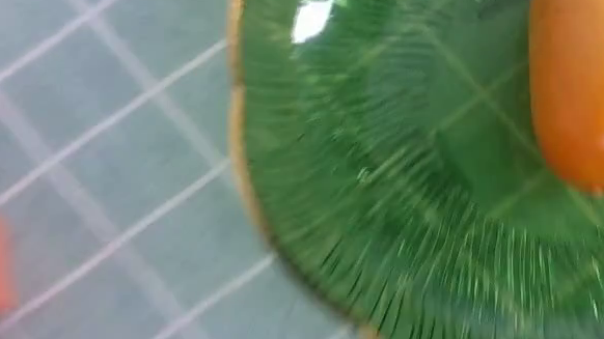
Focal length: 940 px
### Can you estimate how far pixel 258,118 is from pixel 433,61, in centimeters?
roughly 6.9 cm

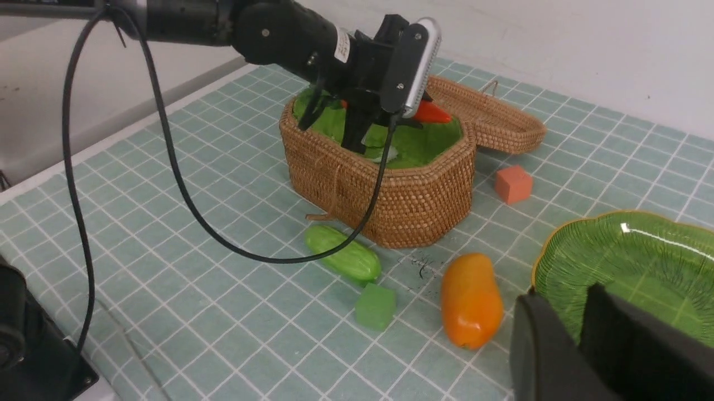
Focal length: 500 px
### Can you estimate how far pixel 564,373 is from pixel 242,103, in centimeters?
roughly 96.0 cm

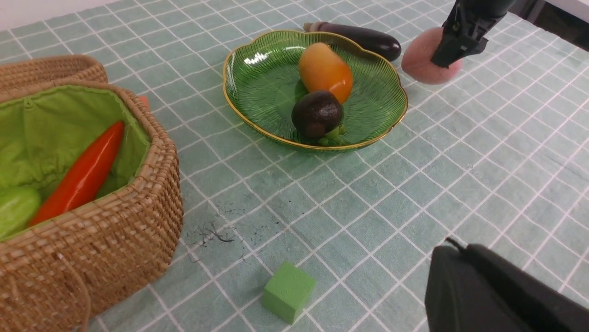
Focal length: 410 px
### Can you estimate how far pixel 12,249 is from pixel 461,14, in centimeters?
roughly 47.8 cm

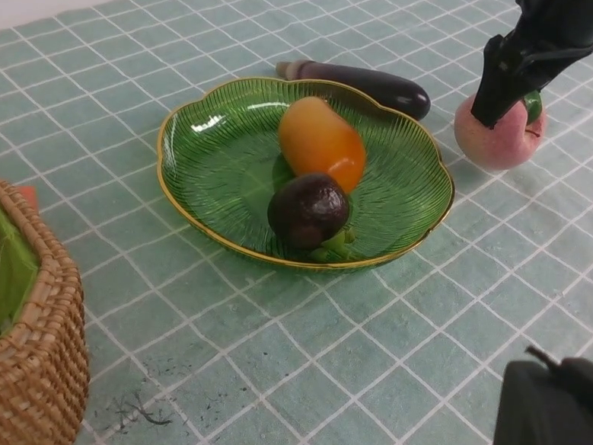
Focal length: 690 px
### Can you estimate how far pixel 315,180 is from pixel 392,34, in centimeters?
roughly 38.8 cm

